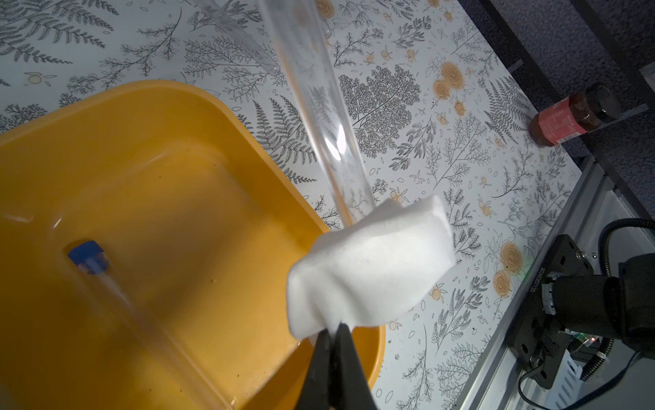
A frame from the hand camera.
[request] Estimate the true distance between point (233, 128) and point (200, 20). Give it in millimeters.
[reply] 169
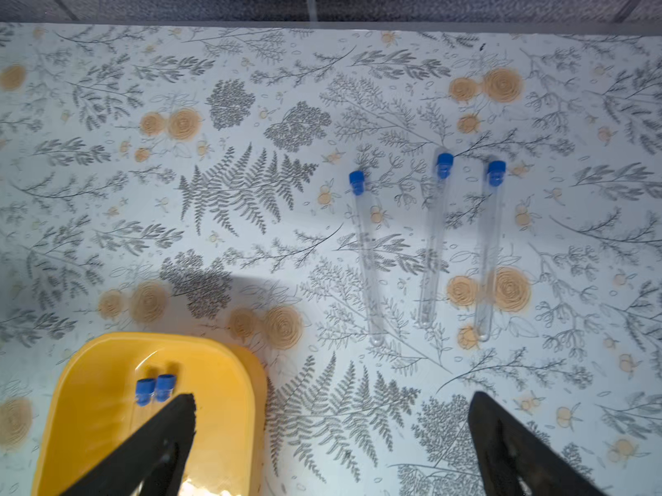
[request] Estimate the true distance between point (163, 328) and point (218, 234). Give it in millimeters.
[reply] 105
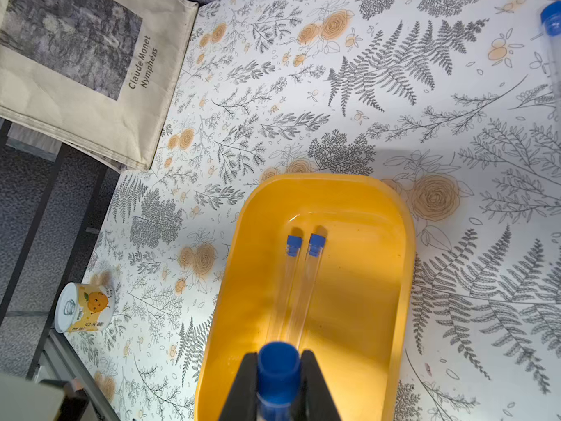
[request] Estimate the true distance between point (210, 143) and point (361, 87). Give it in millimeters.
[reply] 244
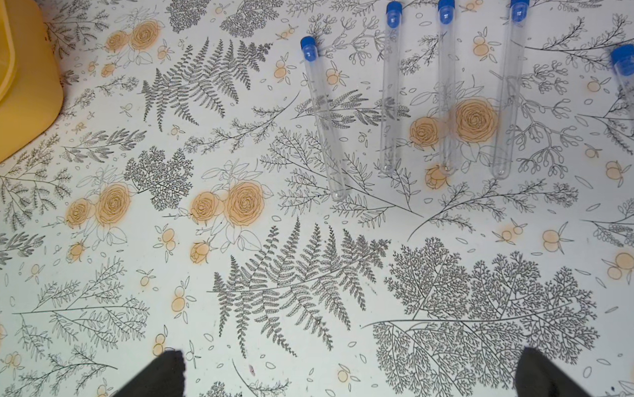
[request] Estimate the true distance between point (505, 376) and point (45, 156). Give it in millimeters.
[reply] 495
